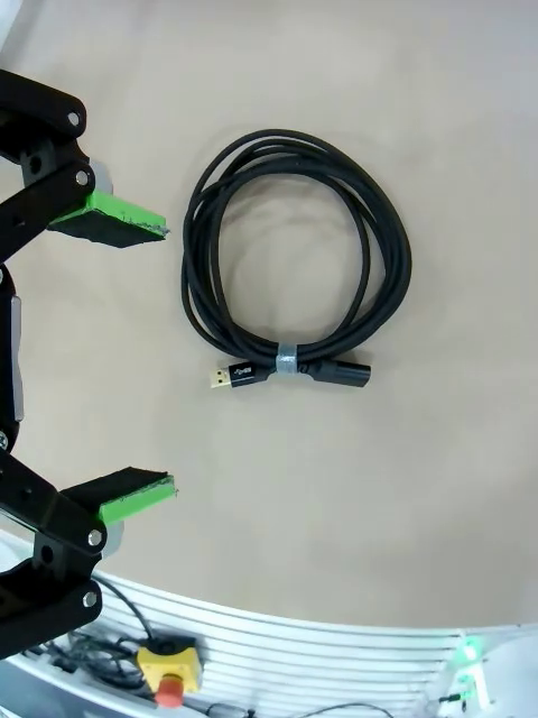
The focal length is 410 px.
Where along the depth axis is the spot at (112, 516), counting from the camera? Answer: About 4.1 in
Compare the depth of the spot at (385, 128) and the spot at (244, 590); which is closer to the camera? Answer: The spot at (385, 128)
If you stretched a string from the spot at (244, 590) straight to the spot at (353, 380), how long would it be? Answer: About 7.4 in
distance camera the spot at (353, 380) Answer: About 9.2 in
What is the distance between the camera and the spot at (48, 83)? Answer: About 9.2 in
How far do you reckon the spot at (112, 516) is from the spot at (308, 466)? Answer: About 6.8 in
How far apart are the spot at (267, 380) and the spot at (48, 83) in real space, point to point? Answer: About 11.3 in
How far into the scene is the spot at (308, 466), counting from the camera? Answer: About 10.2 in
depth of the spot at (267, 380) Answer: About 9.9 in
